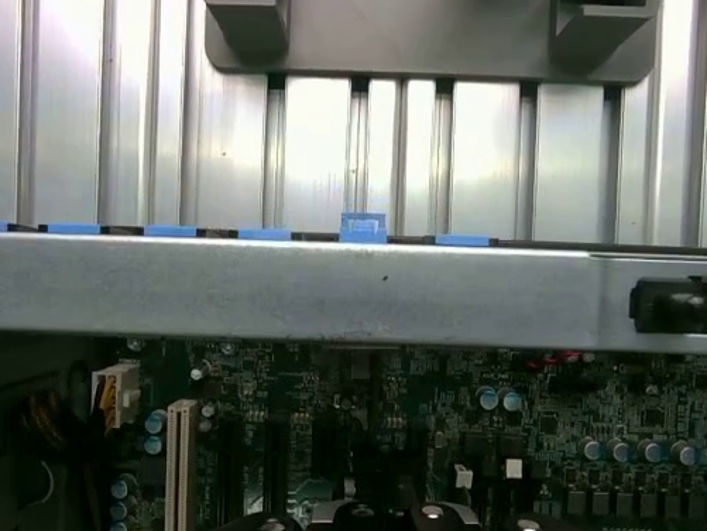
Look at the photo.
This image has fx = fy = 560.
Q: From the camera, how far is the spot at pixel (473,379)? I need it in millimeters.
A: 240 mm
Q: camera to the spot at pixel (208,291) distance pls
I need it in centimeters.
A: 9.3 cm
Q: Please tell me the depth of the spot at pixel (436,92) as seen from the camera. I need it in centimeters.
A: 26.8 cm
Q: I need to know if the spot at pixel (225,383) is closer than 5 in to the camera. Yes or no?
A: No
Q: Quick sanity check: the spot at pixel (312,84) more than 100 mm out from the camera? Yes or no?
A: Yes
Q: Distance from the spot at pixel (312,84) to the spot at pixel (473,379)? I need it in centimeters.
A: 15.5 cm
